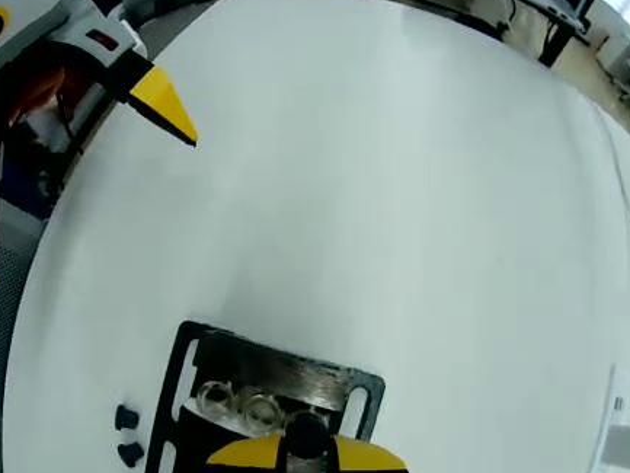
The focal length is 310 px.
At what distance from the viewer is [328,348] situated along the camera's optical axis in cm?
18.1

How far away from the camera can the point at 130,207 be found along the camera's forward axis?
21.6 centimetres

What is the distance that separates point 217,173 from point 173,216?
0.152 feet

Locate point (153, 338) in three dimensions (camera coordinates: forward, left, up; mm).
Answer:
(178, 109, -65)

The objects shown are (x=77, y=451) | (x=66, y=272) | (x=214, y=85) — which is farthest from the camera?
(x=214, y=85)

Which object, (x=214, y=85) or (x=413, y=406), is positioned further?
(x=214, y=85)

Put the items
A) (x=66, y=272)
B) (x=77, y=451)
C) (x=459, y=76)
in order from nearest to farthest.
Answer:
(x=77, y=451) → (x=66, y=272) → (x=459, y=76)

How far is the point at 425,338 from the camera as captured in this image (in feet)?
0.61

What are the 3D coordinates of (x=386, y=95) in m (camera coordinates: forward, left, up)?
(0.269, -0.068, 0.137)

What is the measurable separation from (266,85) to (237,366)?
24.7 centimetres

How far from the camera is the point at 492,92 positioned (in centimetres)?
29.1

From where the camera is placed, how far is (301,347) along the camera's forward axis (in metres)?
0.18

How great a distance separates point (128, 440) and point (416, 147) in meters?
0.32

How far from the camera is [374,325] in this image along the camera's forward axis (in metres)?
0.19

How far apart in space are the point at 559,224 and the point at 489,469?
0.22 m

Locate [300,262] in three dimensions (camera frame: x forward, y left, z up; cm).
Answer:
(20.2, 0.9, -1.7)

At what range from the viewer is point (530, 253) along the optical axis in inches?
8.43

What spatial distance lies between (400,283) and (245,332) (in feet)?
0.35

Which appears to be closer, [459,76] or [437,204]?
[437,204]

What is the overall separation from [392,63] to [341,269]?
242 millimetres

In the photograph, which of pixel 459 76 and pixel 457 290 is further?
pixel 459 76

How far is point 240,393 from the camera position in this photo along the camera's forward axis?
0.13 meters

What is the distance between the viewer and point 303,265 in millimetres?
201
